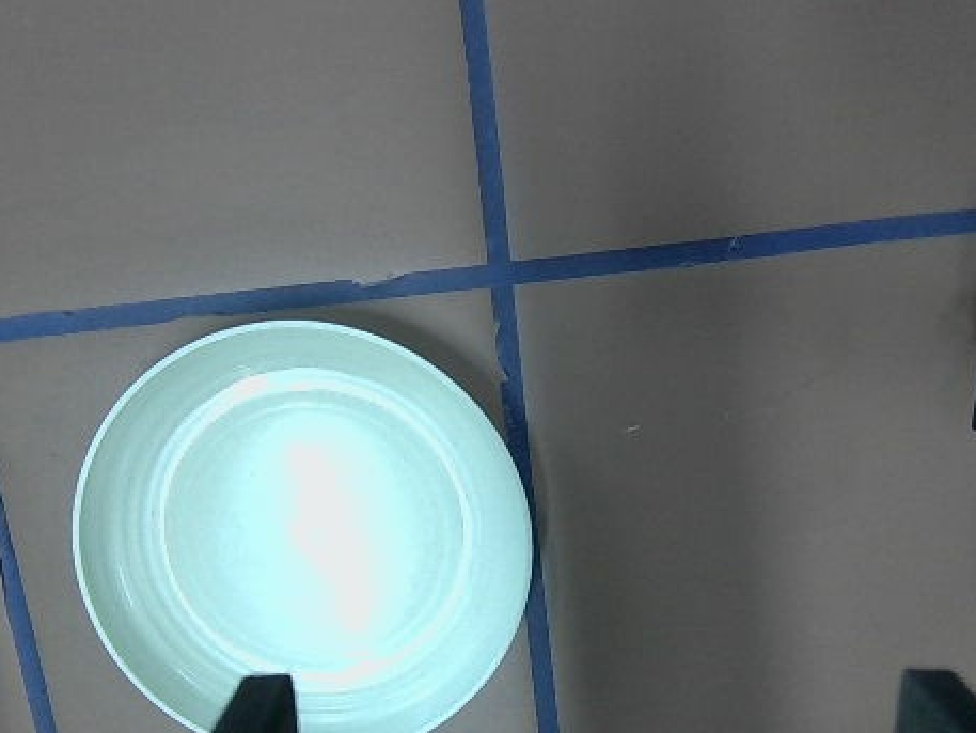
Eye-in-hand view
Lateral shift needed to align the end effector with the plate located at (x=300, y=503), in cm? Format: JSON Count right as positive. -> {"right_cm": -11.7}
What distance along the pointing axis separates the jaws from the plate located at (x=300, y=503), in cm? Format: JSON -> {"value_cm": 28.0}
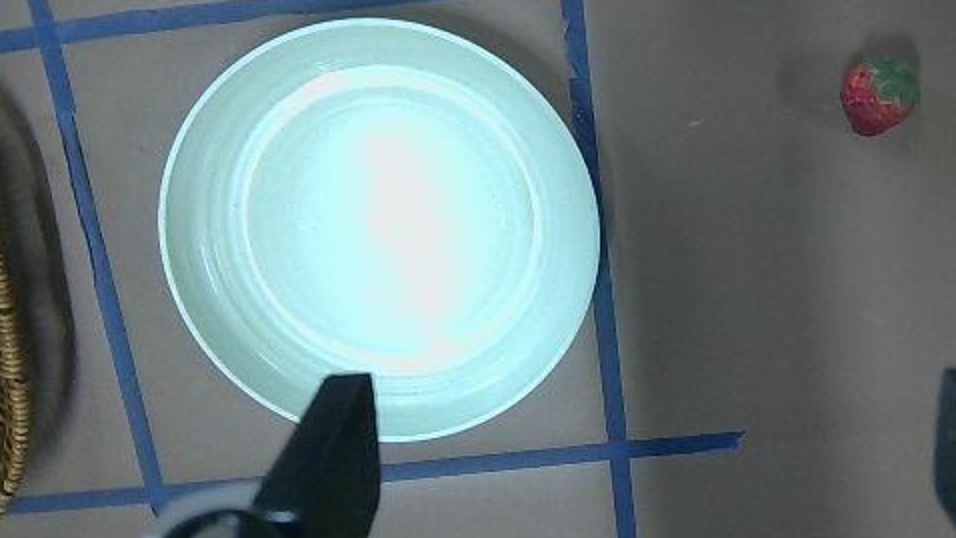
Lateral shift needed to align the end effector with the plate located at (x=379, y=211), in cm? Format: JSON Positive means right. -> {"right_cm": -11.5}
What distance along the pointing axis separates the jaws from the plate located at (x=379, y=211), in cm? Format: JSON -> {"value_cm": 27.1}
